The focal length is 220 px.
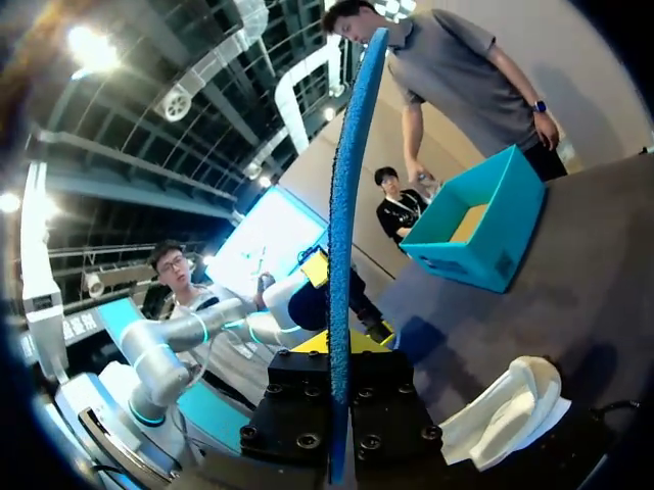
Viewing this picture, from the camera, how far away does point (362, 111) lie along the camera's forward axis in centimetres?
6.2

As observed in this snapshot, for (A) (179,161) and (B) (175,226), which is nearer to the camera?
(A) (179,161)

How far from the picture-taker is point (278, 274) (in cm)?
183.7

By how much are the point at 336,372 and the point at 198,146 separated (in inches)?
212.72

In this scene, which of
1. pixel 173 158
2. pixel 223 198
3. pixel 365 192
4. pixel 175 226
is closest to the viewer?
pixel 365 192

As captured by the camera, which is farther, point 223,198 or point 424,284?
point 223,198

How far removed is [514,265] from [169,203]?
17.807ft

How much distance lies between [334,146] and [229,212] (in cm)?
475.4

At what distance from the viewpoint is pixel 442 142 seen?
1920 mm

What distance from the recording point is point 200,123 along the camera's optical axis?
3198 mm

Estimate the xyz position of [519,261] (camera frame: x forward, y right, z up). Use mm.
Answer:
(323, 358, -22)

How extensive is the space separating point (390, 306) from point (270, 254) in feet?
4.437

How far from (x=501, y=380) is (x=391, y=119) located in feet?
7.708

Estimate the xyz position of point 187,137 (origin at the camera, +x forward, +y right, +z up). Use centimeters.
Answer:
(318.6, -323.3, 239.1)

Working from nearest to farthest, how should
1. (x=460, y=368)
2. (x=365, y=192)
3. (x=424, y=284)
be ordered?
(x=460, y=368)
(x=424, y=284)
(x=365, y=192)

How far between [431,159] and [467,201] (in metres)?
1.570

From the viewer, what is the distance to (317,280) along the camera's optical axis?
19.1 centimetres

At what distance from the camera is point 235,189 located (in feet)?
18.110

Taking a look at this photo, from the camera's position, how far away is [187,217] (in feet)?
15.271

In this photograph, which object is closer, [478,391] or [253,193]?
[478,391]

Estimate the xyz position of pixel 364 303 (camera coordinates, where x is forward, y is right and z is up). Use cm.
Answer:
(28.1, 3.1, -7.1)

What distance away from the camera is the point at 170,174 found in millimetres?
3425

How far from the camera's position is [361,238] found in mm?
2019
